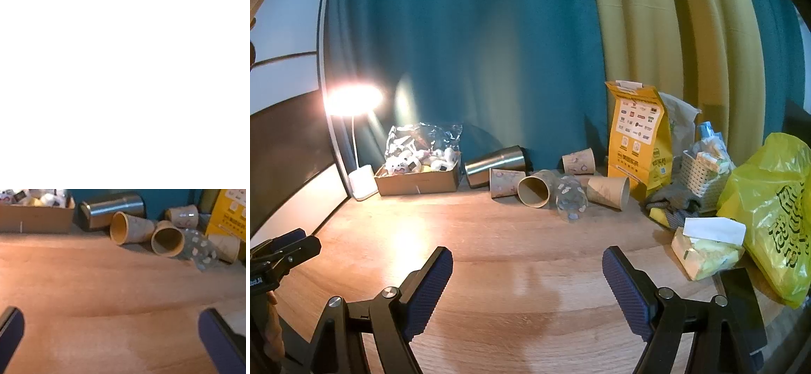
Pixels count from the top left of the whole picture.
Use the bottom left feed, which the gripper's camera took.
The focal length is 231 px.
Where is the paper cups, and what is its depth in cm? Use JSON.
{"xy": [133, 227], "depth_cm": 49.5}
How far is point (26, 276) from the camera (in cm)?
36.6
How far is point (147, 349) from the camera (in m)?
0.29
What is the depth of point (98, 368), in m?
0.25
